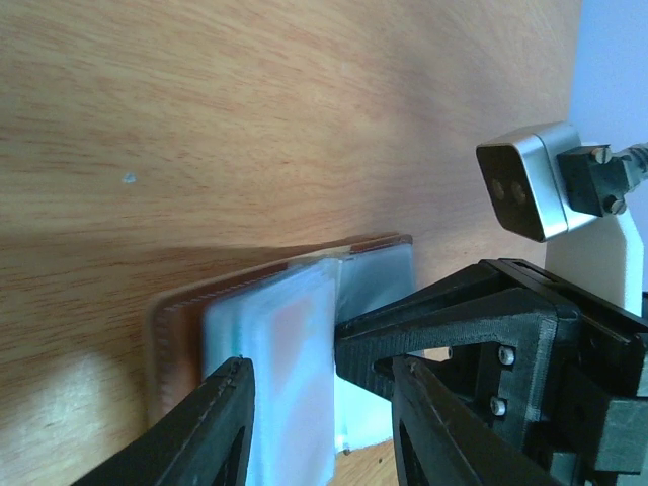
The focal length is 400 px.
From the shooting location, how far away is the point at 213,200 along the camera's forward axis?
0.399ft

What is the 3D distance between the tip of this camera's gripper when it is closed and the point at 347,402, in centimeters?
8.6

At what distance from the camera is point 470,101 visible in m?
0.275

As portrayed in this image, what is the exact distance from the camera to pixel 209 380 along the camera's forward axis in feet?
0.260

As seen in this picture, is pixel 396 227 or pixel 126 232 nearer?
pixel 126 232

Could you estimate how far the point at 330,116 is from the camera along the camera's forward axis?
161mm

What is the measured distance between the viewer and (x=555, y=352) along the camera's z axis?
136mm

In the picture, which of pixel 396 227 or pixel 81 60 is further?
pixel 396 227

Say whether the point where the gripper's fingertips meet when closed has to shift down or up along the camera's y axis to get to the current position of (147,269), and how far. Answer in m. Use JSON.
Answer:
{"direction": "up", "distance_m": 0.026}

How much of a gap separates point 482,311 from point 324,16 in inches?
4.96

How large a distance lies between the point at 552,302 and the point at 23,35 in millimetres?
167

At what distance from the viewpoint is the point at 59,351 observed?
93 mm

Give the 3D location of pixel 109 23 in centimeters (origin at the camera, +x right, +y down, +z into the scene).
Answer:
(-5.0, -5.2, 9.4)

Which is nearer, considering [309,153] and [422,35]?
[309,153]

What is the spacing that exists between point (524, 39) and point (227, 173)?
0.362 m

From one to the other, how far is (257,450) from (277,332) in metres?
0.034

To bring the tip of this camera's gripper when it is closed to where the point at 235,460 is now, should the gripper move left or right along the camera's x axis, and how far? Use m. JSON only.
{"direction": "left", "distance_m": 0.018}

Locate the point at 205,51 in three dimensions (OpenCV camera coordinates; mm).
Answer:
(-33, -55, 114)

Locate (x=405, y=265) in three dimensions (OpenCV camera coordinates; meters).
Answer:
(0.044, 0.013, 0.207)

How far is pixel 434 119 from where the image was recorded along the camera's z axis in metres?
0.235

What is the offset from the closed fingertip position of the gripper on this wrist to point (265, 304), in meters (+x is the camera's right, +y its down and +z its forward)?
(-0.017, -0.015, 0.022)

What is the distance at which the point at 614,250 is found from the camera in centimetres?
14.4

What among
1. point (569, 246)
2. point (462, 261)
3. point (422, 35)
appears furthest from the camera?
point (462, 261)

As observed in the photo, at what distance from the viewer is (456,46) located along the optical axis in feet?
0.810

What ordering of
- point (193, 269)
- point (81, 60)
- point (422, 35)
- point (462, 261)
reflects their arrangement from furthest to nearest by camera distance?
point (462, 261) > point (422, 35) > point (193, 269) > point (81, 60)

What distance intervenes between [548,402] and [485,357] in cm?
2.5

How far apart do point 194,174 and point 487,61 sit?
26.6cm
